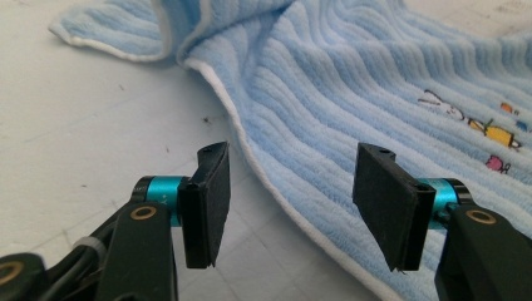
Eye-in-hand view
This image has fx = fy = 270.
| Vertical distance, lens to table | 0.113 metres. |
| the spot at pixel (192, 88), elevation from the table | 0.000 metres. |
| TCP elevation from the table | 0.020 metres. |
